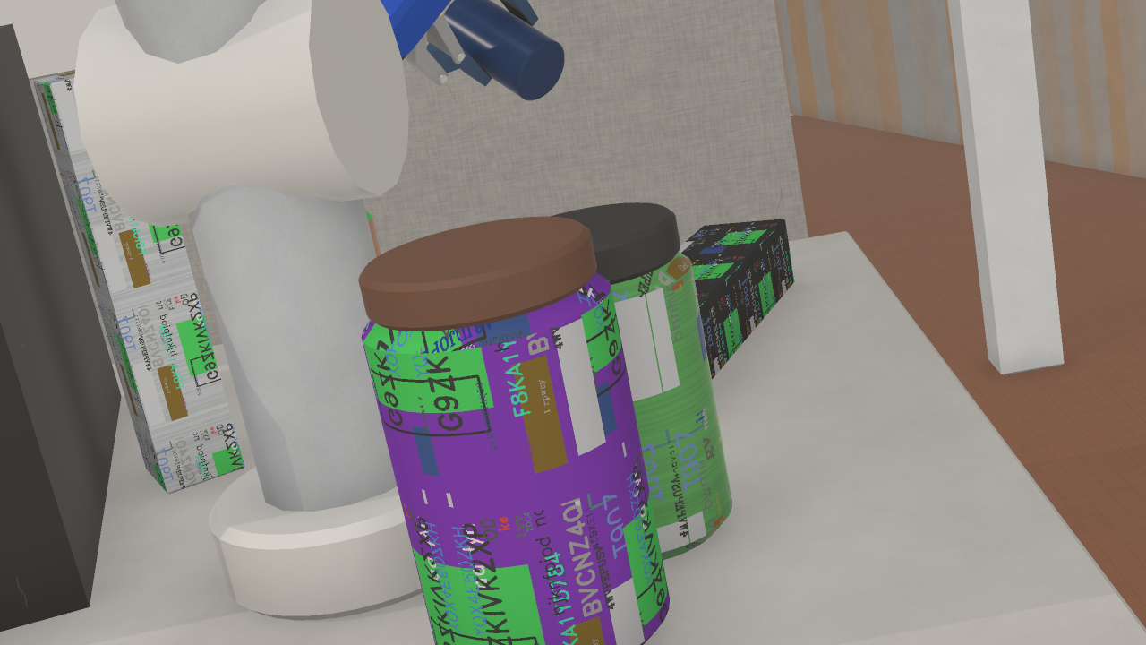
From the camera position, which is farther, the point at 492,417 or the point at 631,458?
the point at 631,458

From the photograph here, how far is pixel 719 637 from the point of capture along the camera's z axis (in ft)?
1.566

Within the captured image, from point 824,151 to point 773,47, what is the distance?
3.388 metres

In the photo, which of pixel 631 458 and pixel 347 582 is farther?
pixel 347 582

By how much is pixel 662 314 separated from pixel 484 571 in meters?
0.114

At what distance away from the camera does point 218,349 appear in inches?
36.79

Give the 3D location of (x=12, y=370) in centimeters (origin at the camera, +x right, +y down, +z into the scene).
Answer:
(-21.3, 1.8, 56.4)

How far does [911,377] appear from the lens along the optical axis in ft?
2.178

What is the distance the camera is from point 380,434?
0.552m

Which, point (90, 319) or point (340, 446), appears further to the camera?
point (90, 319)

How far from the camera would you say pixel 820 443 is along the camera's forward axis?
61.2 cm

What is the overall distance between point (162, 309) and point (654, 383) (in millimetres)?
277

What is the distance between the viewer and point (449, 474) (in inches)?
17.50

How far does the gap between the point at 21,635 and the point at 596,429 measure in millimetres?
273

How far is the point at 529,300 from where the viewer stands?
432 mm

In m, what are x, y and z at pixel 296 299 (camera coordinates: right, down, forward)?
(-0.098, -0.008, 0.528)

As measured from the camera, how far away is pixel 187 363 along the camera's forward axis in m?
0.694
